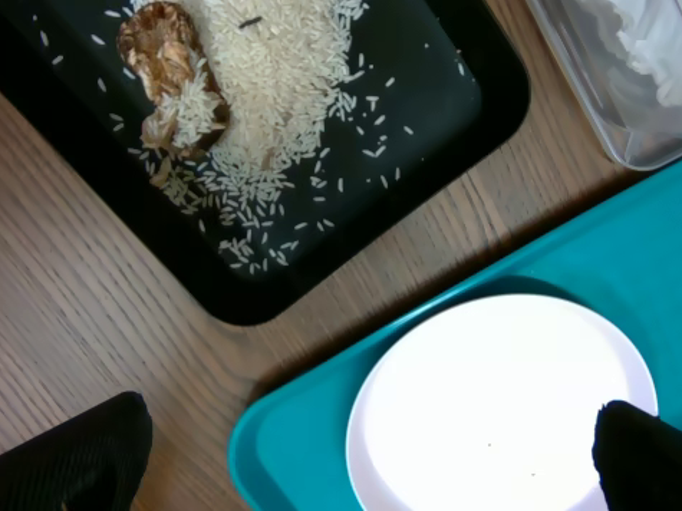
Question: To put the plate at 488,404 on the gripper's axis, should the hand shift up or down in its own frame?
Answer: down

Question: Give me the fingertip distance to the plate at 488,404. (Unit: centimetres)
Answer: 21.4cm

